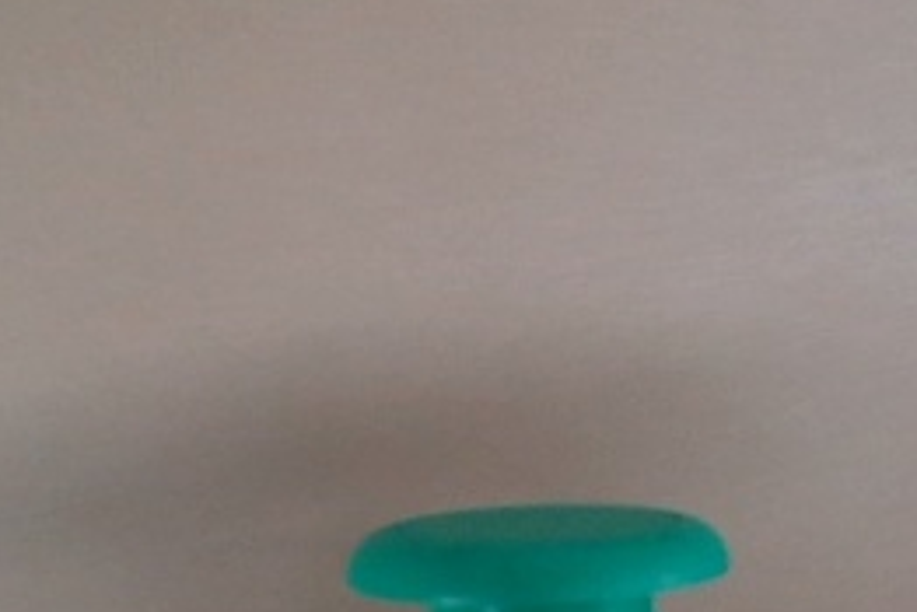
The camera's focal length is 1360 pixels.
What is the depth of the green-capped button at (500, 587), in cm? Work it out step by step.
True size ~ 3.4 cm
Edges: (355, 587), (694, 587)
Size in pixels = 694 - 355 = 339 px
Distance = focal length * true size / size in pixels = 1360 * 3.4 / 339 = 13.6 cm
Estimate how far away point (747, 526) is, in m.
0.264
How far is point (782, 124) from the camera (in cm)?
25.4
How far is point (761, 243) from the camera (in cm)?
25.7
